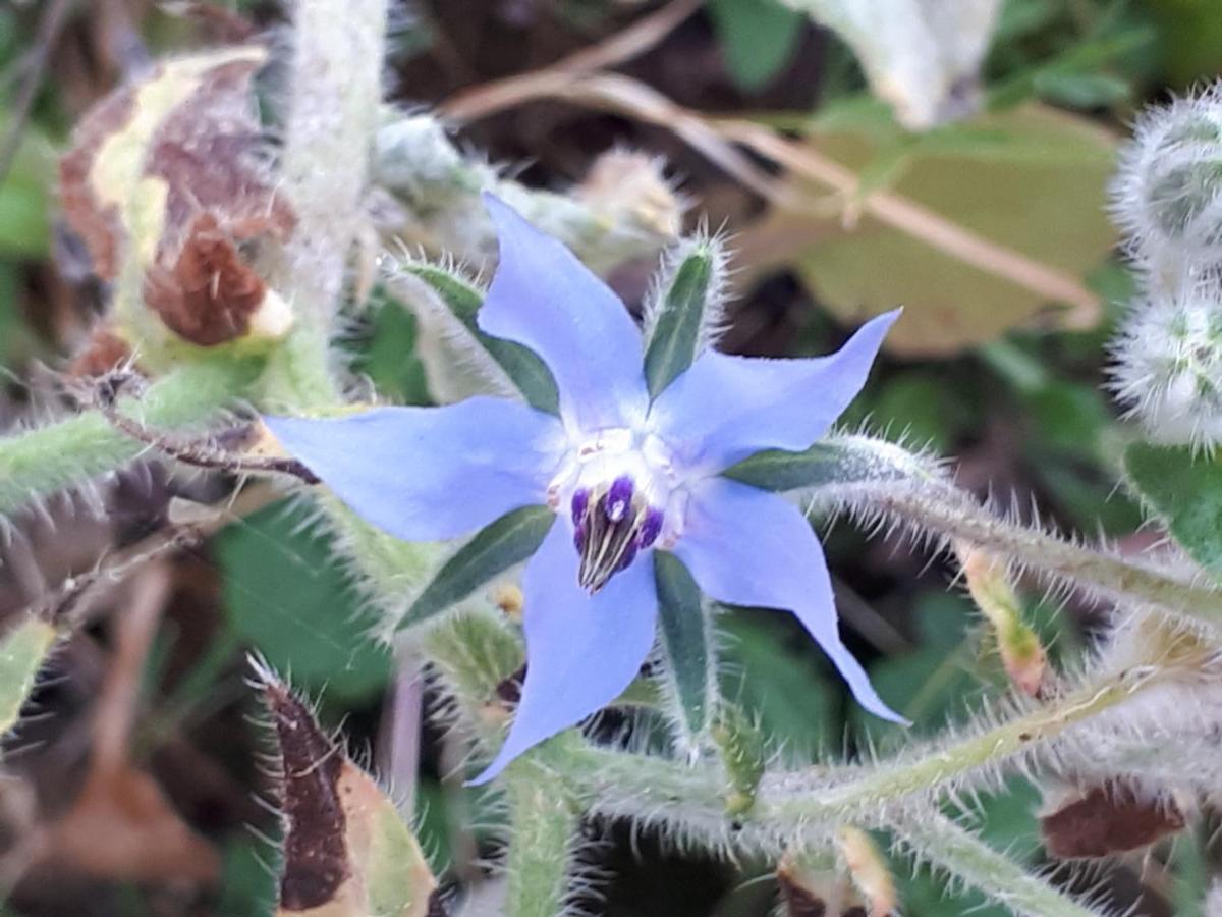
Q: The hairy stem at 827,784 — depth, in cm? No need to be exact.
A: 9 centimeters.
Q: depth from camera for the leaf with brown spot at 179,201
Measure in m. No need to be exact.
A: Estimated at 0.10 meters.
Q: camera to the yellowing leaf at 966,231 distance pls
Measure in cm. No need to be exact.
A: Roughly 12 centimeters.
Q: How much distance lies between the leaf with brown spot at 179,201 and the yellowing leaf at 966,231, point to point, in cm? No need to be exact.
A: roughly 4 centimeters
